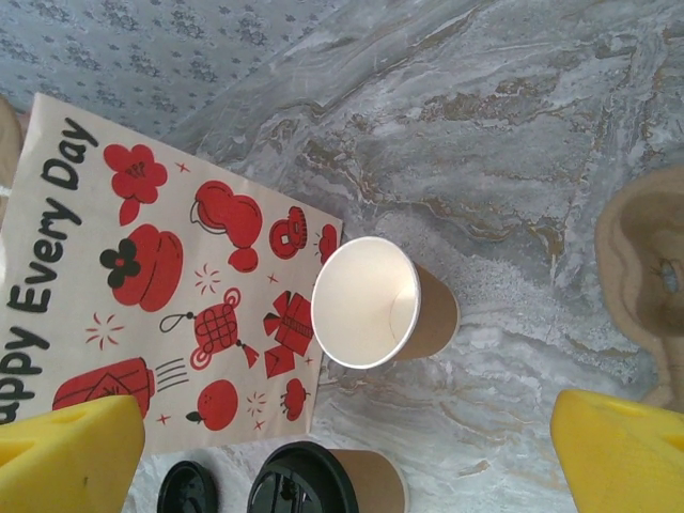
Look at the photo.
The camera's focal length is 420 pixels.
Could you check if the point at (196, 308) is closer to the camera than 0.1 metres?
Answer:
no
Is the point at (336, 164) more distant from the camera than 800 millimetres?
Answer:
no
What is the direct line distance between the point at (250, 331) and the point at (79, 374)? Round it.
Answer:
12 centimetres
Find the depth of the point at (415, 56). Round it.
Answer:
42 centimetres
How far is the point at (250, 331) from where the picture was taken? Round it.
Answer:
33 centimetres
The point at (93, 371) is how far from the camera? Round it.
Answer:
24 centimetres
